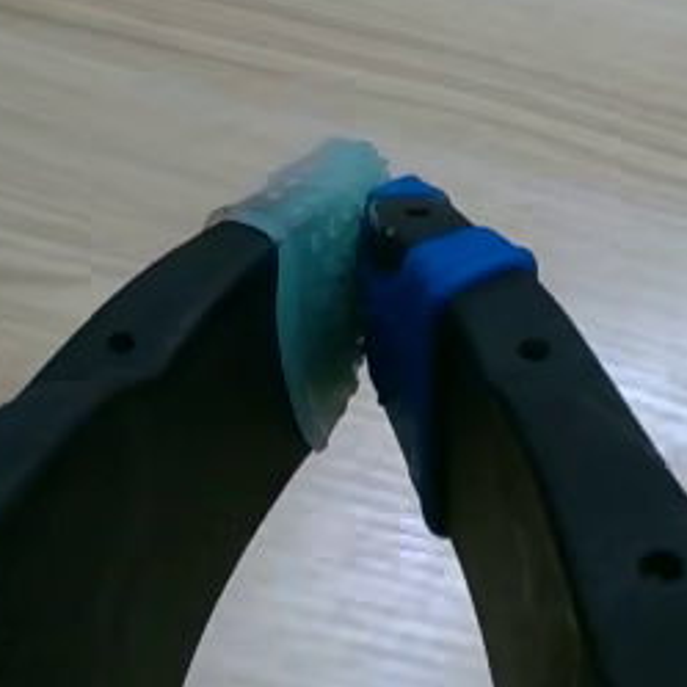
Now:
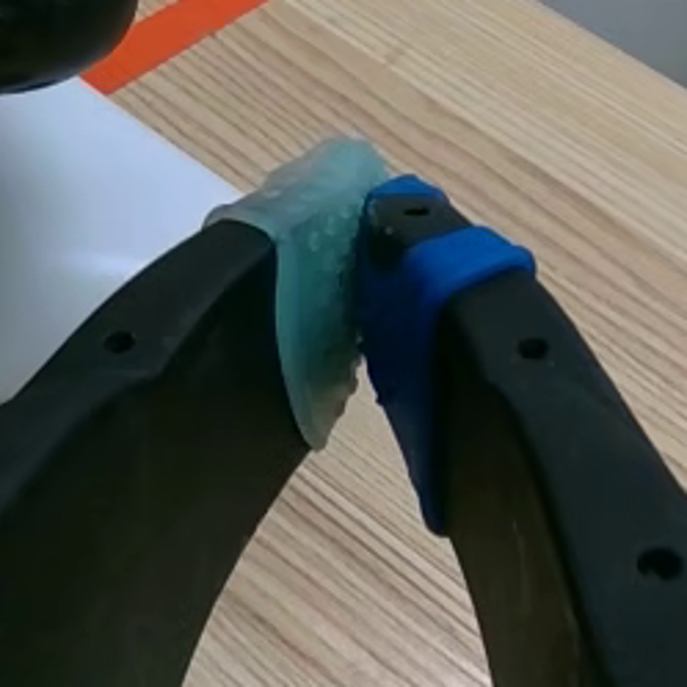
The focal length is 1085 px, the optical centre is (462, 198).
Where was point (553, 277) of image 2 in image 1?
out of view
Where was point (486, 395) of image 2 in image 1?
on the gripper
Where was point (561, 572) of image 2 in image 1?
on the gripper
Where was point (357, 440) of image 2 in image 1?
out of view
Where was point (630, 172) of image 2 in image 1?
out of view
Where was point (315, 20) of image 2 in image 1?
out of view
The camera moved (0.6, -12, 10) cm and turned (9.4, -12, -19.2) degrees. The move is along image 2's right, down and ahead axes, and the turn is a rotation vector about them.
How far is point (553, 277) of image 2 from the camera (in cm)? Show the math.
Same point in image 1: out of view, so can't triangulate
Depth ≈ 32.3 cm
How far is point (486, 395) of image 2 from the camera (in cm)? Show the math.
Same point in image 1: it moves with the camera, so can't triangulate
Depth ≈ 8.7 cm
